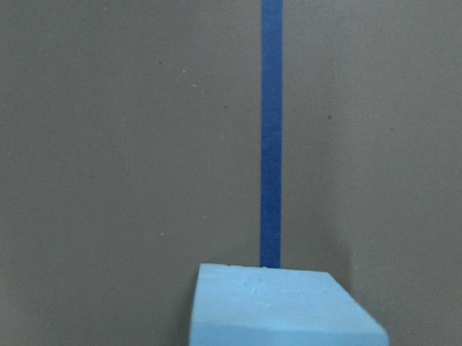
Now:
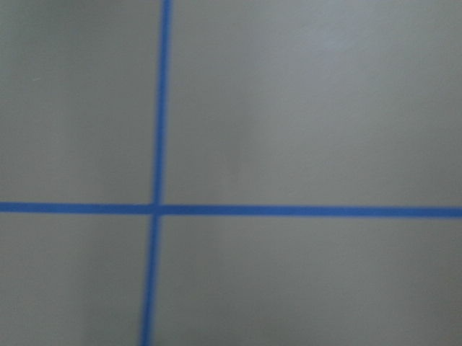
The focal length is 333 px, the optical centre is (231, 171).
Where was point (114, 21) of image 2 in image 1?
out of view
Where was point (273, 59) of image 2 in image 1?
out of view
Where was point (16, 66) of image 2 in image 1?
out of view
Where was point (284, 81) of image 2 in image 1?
out of view
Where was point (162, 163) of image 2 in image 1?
out of view
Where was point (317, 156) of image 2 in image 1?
out of view
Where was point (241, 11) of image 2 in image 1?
out of view
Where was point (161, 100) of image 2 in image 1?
out of view
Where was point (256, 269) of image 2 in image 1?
out of view
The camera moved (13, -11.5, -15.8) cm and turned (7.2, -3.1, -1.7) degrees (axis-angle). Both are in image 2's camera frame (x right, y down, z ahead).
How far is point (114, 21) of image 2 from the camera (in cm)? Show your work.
In image 1: out of view, so can't triangulate
Depth by eye: about 34.3 cm
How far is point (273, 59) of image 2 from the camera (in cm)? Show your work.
In image 1: out of view, so can't triangulate
Depth by eye: about 33.3 cm
